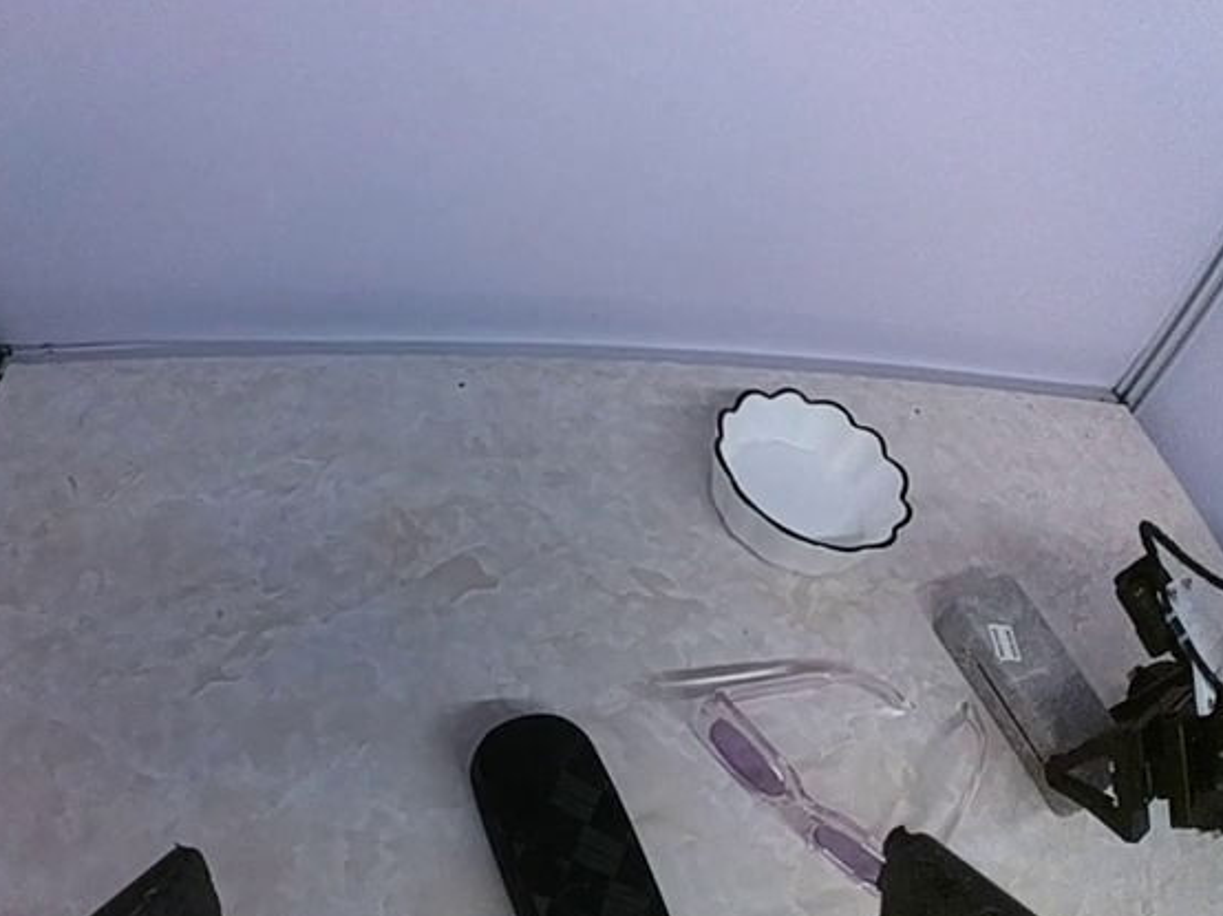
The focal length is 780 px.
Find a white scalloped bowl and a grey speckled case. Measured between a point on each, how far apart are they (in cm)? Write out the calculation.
White scalloped bowl: pixel (806, 484), depth ≈ 52.0 cm
Grey speckled case: pixel (987, 623), depth ≈ 43.3 cm
Offset in the image plane ≈ 13.2 cm
Depth offset = 52.0 - 43.3 = 8.7 cm
Total distance = √(offset in the image plane² + depth offset²) = √(13.2² + 8.7²) = 15.8 cm
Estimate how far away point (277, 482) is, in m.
0.455
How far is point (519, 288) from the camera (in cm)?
56.6
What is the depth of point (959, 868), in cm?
7.7
